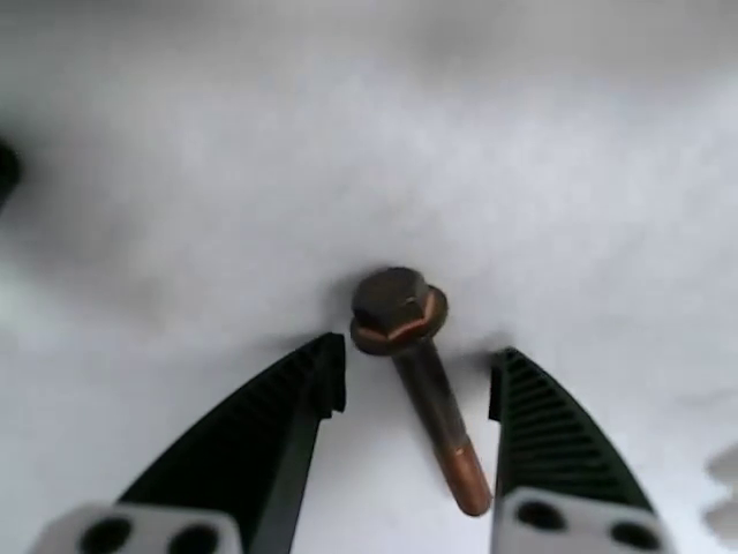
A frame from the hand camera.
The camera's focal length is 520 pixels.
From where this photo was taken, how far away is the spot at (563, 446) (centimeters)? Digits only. 9.1
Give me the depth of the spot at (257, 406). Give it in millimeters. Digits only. 103
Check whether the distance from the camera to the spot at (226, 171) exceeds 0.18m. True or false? False
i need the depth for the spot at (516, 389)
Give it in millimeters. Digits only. 107
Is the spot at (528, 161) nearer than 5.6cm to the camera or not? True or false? False
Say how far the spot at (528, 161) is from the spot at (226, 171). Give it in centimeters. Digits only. 5.8
